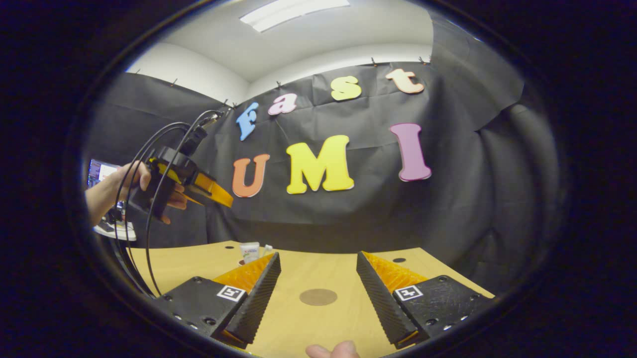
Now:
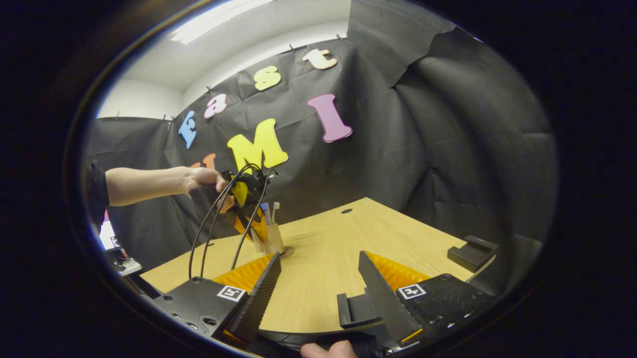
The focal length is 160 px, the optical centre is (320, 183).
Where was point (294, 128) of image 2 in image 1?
[368, 153]
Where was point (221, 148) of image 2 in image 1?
[278, 152]
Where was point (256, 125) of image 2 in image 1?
[324, 138]
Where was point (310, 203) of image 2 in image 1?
[360, 242]
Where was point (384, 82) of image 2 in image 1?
[469, 123]
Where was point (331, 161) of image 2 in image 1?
[399, 203]
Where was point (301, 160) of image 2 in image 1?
[368, 193]
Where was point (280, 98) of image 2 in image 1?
[358, 114]
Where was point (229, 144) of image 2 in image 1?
[288, 150]
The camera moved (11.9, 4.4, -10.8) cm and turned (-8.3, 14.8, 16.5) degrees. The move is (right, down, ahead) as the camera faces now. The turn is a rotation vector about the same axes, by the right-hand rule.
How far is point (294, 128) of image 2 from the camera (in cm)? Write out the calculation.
Same point in image 1: (368, 153)
Lens distortion: too large to triangulate
Depth ≈ 82.1 cm
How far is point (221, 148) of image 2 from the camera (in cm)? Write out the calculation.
Same point in image 1: (278, 152)
Lens distortion: too large to triangulate
Depth ≈ 93.2 cm
